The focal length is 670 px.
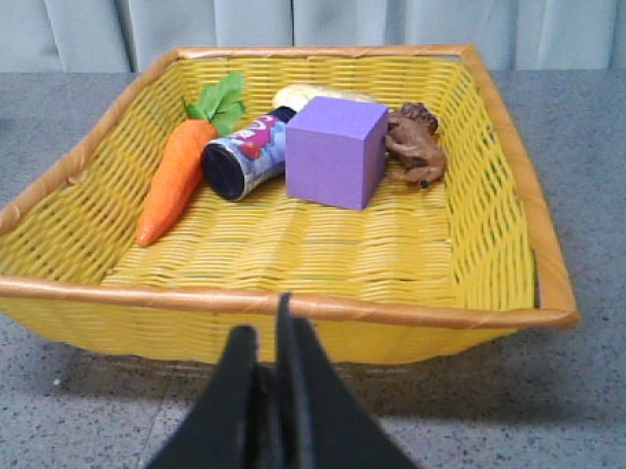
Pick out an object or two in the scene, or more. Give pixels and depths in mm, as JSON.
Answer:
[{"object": "toy carrot", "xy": [177, 170], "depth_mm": 489}, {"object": "small can", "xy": [247, 151], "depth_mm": 489}, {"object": "purple block", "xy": [335, 151], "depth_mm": 473}, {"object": "yellow basket", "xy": [45, 207], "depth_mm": 400}]

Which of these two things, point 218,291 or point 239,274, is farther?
point 239,274

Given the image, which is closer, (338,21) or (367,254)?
(367,254)

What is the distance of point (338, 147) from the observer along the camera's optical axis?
47.0 cm

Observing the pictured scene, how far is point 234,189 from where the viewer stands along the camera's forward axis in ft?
1.641

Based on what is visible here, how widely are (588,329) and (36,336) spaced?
31.7 centimetres

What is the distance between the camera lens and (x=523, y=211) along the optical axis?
368 millimetres

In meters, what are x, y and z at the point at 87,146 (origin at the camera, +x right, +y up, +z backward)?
(-0.161, 0.063, -0.468)

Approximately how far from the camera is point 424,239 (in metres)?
0.461

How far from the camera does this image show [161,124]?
1.817 feet

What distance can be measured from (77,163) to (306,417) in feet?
1.328

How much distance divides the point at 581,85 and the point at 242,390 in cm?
69.8

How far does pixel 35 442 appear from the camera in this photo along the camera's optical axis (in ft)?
1.092

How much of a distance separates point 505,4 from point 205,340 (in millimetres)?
554

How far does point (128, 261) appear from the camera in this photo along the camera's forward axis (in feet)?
1.437

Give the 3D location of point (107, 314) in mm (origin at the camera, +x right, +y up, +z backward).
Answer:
(-95, -37, -310)

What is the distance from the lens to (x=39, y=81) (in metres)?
0.760

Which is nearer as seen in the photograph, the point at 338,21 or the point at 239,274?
the point at 239,274
